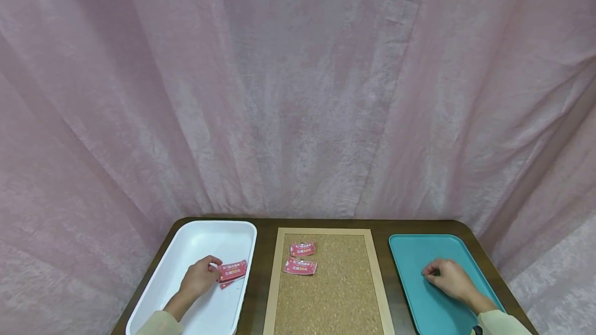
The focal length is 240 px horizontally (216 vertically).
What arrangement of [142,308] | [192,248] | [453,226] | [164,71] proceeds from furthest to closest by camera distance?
1. [453,226]
2. [192,248]
3. [142,308]
4. [164,71]

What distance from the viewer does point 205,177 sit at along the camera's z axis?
0.73 meters

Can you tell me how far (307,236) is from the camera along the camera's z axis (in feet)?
2.56

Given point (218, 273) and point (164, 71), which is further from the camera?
point (218, 273)

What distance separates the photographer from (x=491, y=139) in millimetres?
561

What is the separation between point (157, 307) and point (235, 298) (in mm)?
195

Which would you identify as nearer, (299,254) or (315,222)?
(299,254)

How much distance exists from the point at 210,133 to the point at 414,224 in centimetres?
73.0

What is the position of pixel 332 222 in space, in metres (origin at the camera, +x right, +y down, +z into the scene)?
(0.120, 0.211, 0.838)

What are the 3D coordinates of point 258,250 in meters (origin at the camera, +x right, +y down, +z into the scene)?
(-0.126, 0.293, 0.771)

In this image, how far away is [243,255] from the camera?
725 mm

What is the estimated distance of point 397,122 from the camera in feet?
1.84

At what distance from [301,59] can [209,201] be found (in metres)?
0.59

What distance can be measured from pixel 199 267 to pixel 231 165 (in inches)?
11.71

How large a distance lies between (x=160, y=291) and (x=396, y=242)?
2.249ft

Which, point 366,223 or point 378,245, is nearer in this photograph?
point 378,245

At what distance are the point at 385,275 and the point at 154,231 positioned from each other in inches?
28.11

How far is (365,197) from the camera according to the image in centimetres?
76.2

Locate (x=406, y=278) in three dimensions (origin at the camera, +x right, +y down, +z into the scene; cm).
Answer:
(29.6, 33.7, 66.3)

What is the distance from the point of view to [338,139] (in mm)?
597

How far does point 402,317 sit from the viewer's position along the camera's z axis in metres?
0.59

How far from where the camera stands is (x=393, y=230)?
31.41 inches

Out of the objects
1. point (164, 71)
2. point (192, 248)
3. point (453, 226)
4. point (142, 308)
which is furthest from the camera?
point (453, 226)
